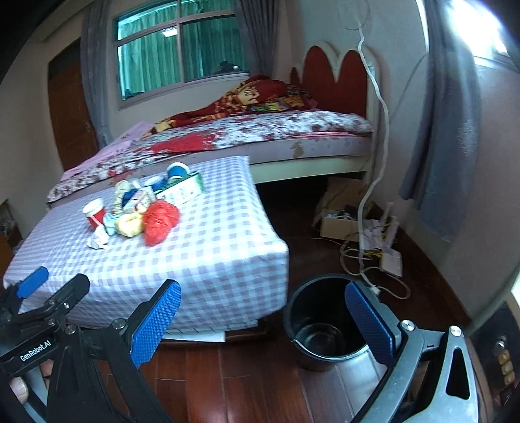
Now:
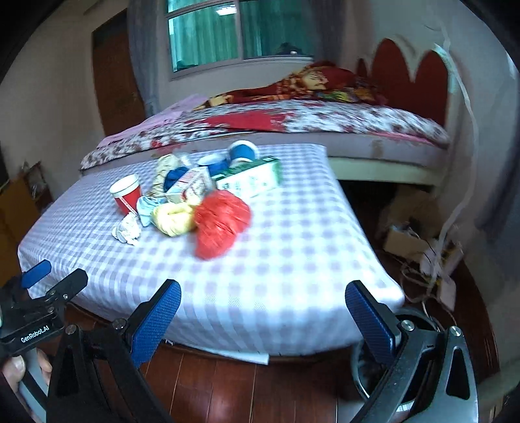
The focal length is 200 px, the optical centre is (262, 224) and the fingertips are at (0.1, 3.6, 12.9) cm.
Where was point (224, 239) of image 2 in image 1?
[161, 229]
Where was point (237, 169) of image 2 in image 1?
[170, 184]
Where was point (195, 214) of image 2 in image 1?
[143, 218]
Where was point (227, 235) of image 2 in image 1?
[163, 227]
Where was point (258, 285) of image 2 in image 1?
[183, 254]
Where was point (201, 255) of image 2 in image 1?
[149, 243]
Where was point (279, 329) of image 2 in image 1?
[206, 289]
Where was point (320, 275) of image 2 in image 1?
[222, 242]
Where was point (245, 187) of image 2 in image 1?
[177, 197]
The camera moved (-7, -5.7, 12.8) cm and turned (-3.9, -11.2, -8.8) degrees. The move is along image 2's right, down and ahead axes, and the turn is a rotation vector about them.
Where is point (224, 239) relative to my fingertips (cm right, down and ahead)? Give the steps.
Match in image 1: (161, 229)
Lens distortion: small
Corrected for the turn = (161, 229) rotated by (3.9, 11.2, 8.8) degrees = (207, 204)
Parallax in y = 204 - 239 = -35 px
Pixels from centre = 204 - 224 = -20 px
Depth = (focal length · move down - pixels from centre · move ahead) / parallax = (200 · (-5.7) - (-20) · 12.8) / (-35) = (-1140 - (-256)) / (-35) = -884 / (-35) = 25.3 cm
Right of the camera = (x - centre x) · depth / focal length = (224 - 262) · 25.3 / 200 = -4.8 cm
Down from the camera = (y - centre y) · depth / focal length = (239 - 224) · 25.3 / 200 = 1.9 cm
From the fingertips = (right, down, depth) - fingertips = (-4.8, 1.9, 25.3) - (0.1, 3.6, 12.9) = (-4.9, -1.7, 12.4) cm
Is that point where the fingertips would close? no
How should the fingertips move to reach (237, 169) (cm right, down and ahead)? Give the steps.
Match in image 1: (170, 184)
Lens distortion: too large to triangulate
Estimated depth ≈ 34.8 cm
Right of the camera ≈ -4.5 cm
Down from the camera ≈ -9.9 cm
From the fingertips = (right, down, depth) - fingertips = (-4.5, -9.9, 34.8) - (0.1, 3.6, 12.9) = (-4.6, -13.5, 21.9) cm
Is that point where the fingertips would close? no
